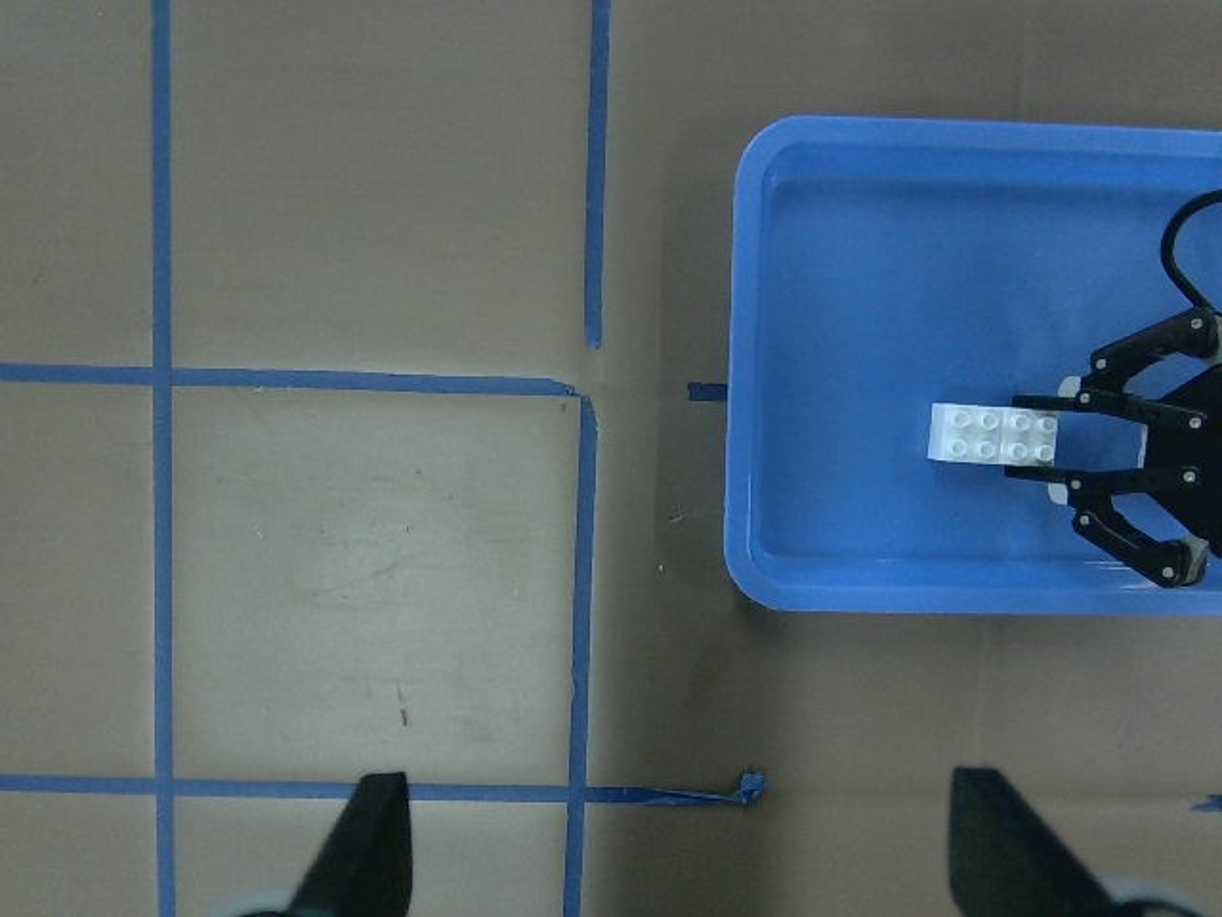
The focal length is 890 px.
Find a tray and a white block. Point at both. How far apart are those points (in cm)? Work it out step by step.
Tray: at (923, 262), depth ≈ 50.5 cm
White block: at (978, 434), depth ≈ 49.3 cm
Difference across the image ≈ 10.2 cm
Depth difference = 50.5 - 49.3 = 1.2 cm
Total distance = √(difference across the image² + depth difference²) = √(10.2² + 1.2²) = 10.3 cm
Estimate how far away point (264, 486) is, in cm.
50.7
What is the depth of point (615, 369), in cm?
50.6
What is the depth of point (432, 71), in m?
0.491
